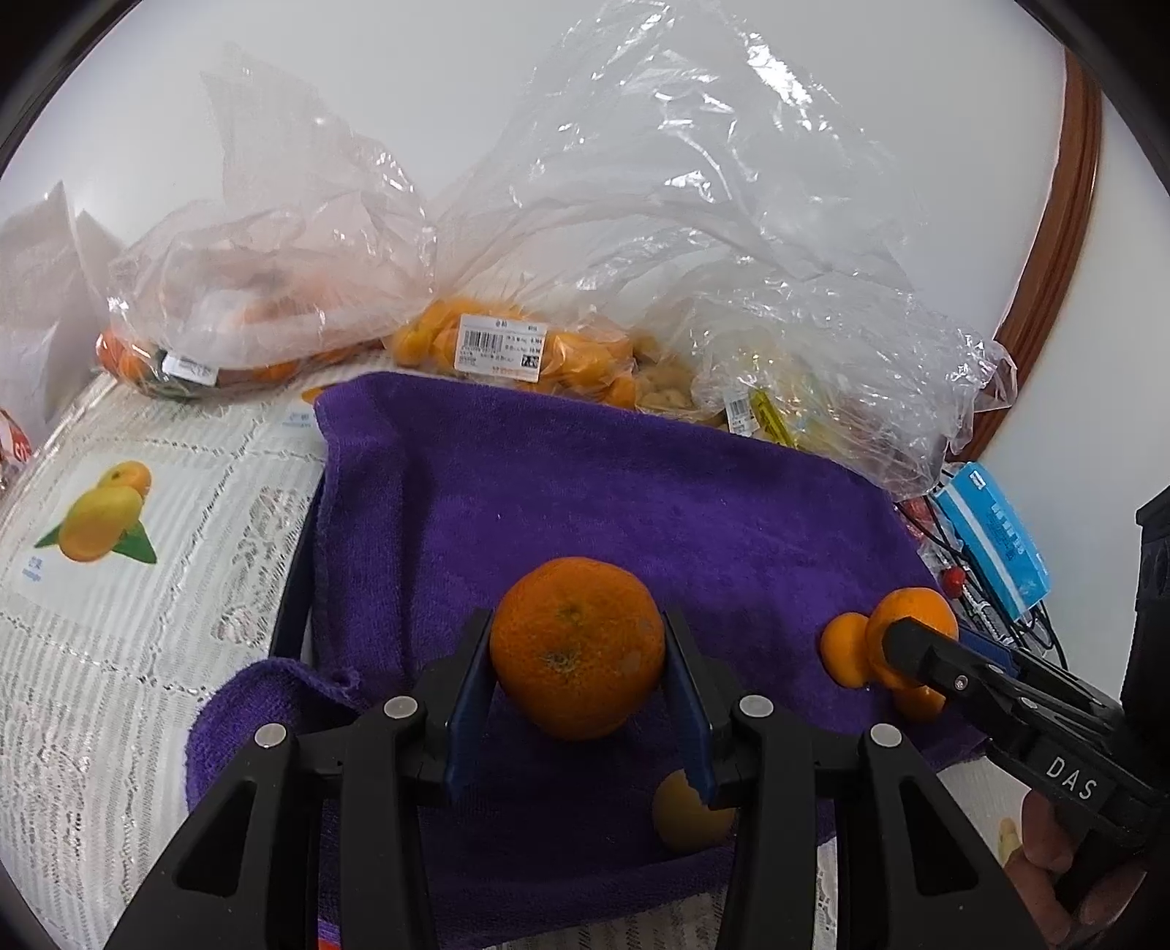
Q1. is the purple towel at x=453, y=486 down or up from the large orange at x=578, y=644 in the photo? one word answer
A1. up

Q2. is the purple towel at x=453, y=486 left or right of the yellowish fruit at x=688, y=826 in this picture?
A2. left

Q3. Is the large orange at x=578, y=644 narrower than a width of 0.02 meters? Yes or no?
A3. no

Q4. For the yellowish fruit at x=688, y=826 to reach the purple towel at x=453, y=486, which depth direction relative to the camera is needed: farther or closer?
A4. farther

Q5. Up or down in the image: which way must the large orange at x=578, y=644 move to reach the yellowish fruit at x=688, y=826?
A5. down

